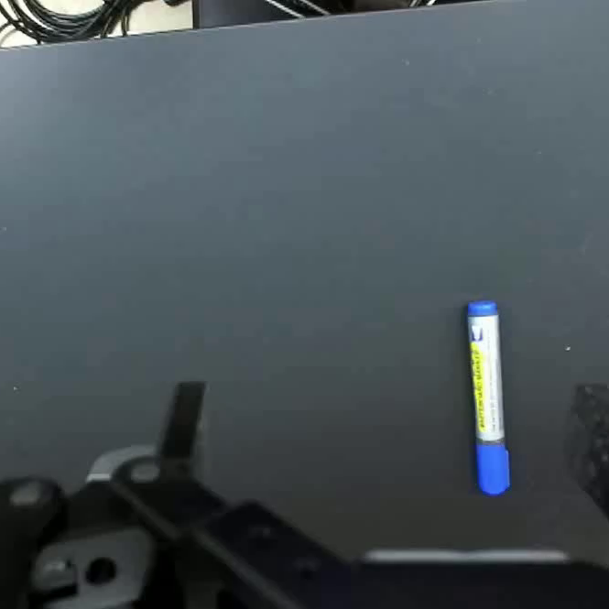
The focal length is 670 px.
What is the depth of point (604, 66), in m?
0.399
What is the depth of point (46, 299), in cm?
46.2
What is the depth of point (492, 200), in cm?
42.1
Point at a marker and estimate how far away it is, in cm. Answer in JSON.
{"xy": [480, 309], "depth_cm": 42.4}
